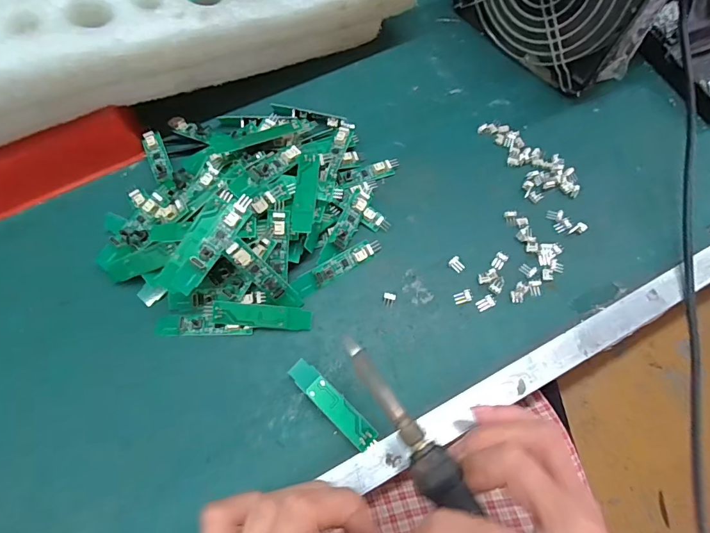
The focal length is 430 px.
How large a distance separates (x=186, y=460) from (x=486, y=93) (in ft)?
1.163

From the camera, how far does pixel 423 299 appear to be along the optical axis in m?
0.290

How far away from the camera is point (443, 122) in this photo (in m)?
0.351

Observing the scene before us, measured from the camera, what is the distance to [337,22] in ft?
1.070

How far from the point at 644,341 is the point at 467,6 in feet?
3.171

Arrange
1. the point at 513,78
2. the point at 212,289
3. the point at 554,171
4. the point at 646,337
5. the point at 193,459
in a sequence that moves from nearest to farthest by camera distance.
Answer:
1. the point at 193,459
2. the point at 212,289
3. the point at 554,171
4. the point at 513,78
5. the point at 646,337

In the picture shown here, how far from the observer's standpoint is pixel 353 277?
0.293 m

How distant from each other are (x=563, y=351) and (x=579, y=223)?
3.72 inches

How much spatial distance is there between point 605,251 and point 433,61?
212mm

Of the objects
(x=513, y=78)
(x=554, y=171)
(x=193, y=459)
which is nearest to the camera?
(x=193, y=459)

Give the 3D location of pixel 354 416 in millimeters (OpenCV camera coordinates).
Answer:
(-1, 89, 251)

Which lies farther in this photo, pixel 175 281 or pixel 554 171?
pixel 554 171

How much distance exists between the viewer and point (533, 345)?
280 mm

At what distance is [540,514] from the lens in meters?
0.190

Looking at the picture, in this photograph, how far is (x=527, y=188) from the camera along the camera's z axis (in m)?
0.324

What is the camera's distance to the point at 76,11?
0.827ft

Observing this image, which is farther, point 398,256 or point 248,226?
point 398,256

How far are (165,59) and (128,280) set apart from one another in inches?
5.87

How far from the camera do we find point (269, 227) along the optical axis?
27.1 centimetres

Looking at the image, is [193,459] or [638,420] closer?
[193,459]

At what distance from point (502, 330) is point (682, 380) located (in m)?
0.999

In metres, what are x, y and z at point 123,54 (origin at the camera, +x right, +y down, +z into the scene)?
(-0.142, -0.129, 0.256)

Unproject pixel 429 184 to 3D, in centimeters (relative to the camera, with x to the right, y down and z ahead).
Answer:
(5.6, -6.2, 32.6)
